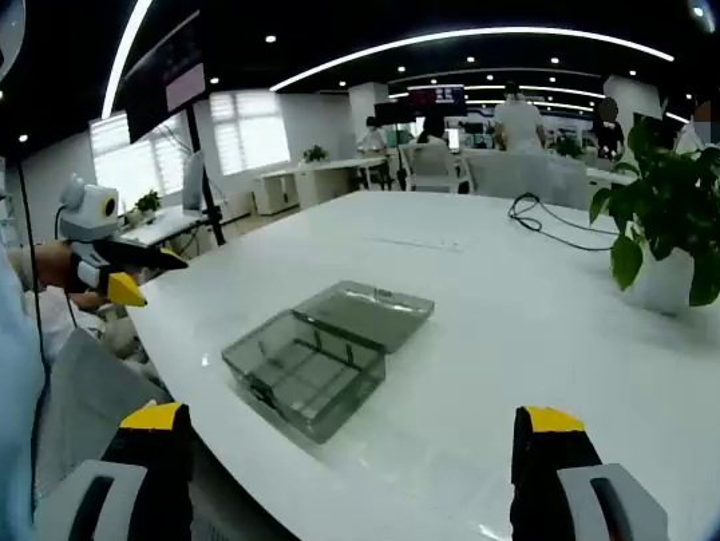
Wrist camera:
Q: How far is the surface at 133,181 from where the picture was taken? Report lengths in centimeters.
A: 325.7
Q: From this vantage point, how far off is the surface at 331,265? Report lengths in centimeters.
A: 60.0
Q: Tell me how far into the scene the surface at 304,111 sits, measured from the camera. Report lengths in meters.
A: 5.342
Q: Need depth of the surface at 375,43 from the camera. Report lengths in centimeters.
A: 335.1
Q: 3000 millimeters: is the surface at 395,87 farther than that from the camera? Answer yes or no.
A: yes
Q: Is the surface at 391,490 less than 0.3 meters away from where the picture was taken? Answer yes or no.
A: yes
